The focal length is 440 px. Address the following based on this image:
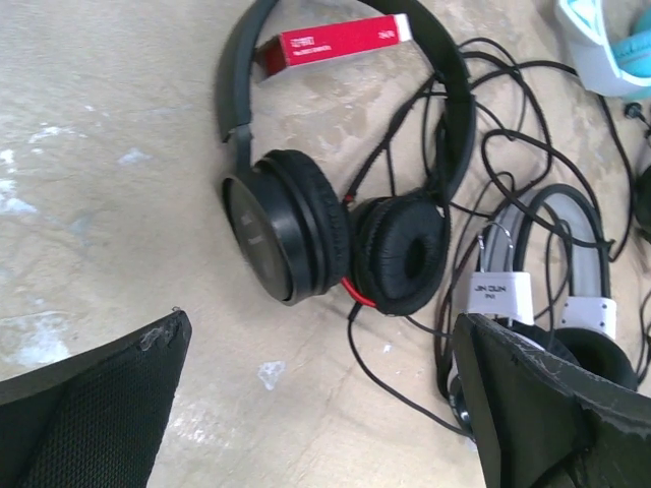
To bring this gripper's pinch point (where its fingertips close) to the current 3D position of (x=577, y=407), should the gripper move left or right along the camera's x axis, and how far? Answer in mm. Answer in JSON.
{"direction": "right", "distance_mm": 43}

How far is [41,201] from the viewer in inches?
7.22

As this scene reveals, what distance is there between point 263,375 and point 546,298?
11.06 inches

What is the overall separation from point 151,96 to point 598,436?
0.205 metres

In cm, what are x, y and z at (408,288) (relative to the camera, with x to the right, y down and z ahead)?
(4.6, 2.4, 23.8)

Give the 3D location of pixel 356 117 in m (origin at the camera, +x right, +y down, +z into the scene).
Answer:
(0.019, -0.075, 0.258)

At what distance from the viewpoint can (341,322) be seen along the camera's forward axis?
0.888 ft

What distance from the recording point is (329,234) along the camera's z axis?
0.179 m

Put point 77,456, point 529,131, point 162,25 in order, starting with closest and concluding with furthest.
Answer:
point 77,456
point 162,25
point 529,131

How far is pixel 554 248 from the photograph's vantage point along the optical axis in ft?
1.282

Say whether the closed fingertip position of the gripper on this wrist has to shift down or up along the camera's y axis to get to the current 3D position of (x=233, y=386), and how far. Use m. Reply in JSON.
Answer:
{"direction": "down", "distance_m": 0.051}

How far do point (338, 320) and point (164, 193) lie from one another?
125mm

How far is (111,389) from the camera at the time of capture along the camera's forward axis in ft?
0.339

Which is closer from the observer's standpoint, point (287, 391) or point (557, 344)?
point (287, 391)

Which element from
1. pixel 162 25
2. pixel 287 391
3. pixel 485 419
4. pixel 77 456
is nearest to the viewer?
pixel 77 456

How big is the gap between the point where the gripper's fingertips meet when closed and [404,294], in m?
0.099

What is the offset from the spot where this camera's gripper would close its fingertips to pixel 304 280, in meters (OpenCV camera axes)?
(-0.010, -0.011, 0.038)

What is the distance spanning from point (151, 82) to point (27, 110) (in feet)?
0.159

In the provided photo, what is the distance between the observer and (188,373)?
223 millimetres

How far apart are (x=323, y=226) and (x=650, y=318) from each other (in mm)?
558

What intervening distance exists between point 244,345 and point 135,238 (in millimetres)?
79

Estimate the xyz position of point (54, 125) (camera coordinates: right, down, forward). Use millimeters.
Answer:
(-109, -48, 183)

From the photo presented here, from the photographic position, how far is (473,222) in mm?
325

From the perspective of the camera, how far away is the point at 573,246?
14.42 inches

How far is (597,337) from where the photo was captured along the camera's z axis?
326 millimetres

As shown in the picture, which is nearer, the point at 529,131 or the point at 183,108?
the point at 183,108

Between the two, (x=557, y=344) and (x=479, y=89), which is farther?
(x=479, y=89)
